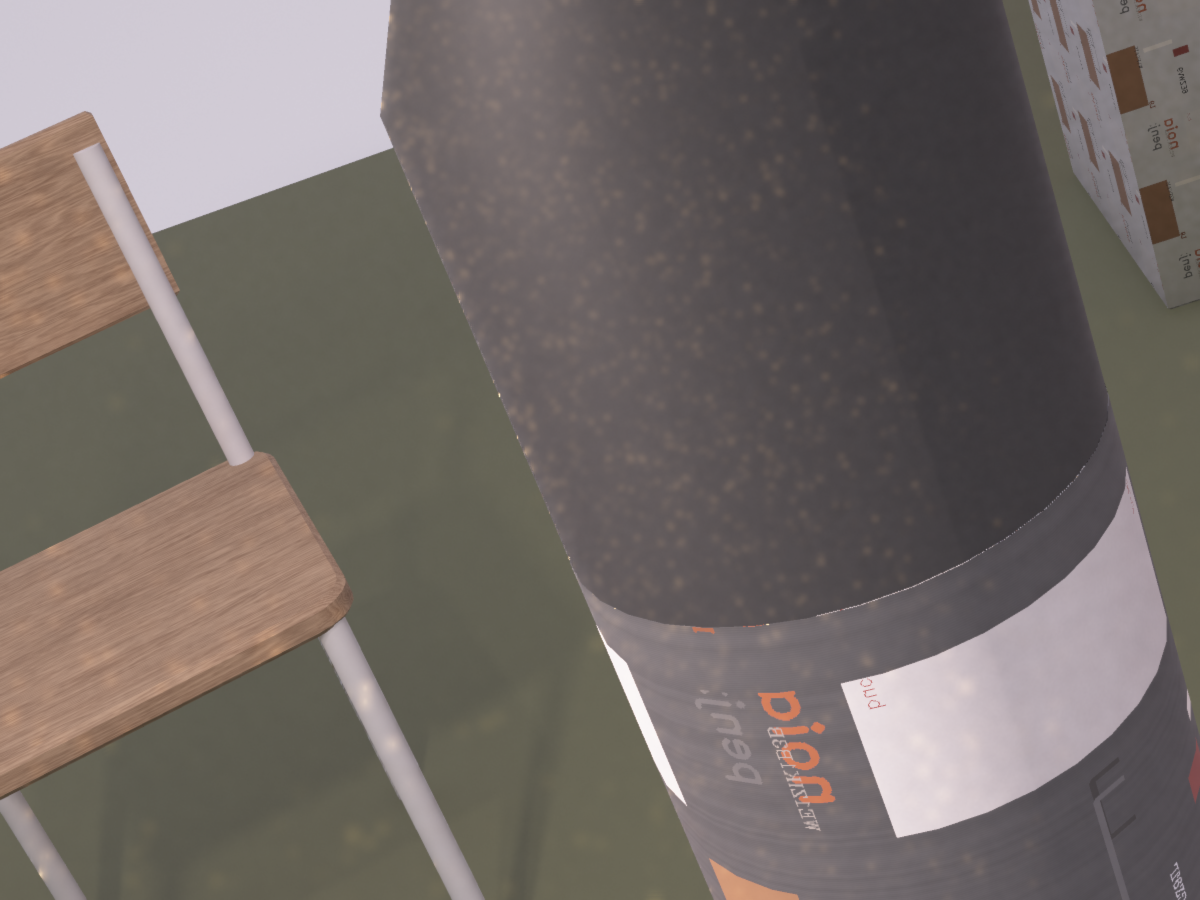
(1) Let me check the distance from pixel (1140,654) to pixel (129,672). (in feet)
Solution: Around 4.8 feet, point to point.
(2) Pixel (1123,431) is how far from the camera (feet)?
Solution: I'd estimate 7.7 feet.
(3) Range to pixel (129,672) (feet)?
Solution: 5.5 feet from the camera.
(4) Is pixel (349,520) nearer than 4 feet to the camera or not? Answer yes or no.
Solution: no
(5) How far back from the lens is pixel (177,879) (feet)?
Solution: About 7.3 feet from the camera.
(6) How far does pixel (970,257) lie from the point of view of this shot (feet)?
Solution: Close to 0.8 feet.
